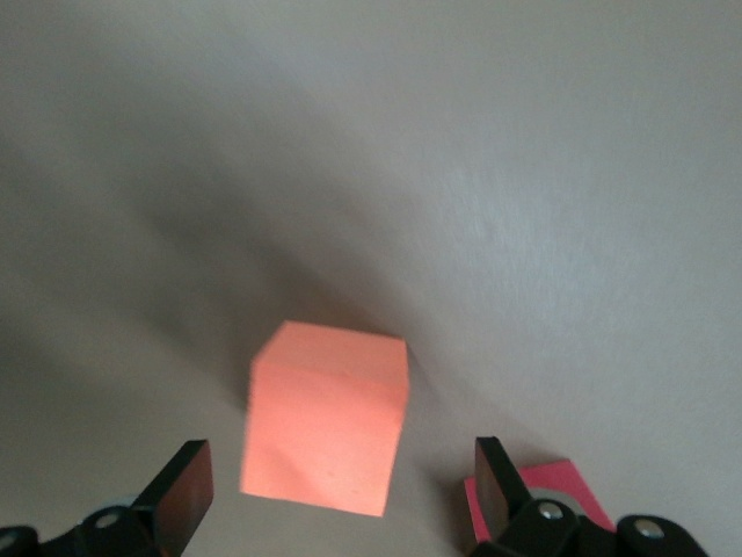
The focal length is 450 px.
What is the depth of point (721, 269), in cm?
21.3
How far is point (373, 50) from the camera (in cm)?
20.4
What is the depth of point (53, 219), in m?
0.22
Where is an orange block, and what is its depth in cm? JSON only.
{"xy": [328, 388], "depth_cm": 17.1}
